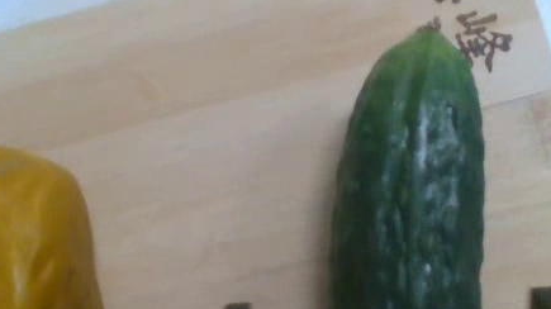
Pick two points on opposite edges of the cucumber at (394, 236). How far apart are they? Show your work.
True size ≈ 3.9 cm
Edges: (331, 235), (483, 238)
Size in the image = √((483 - 331)² + (238 - 235)²) = 152 px
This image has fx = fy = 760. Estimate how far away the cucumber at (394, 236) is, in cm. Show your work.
Distance = focal length · true size / size in the image = 760 · 3.9 / 152 = 19.5 cm
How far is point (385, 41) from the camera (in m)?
0.25
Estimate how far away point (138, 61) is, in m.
0.26
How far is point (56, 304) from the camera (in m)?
0.20
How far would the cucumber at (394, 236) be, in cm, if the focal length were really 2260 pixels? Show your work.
Distance = focal length · true size / size in the image = 2260 · 3.9 / 152 = 58.0 cm
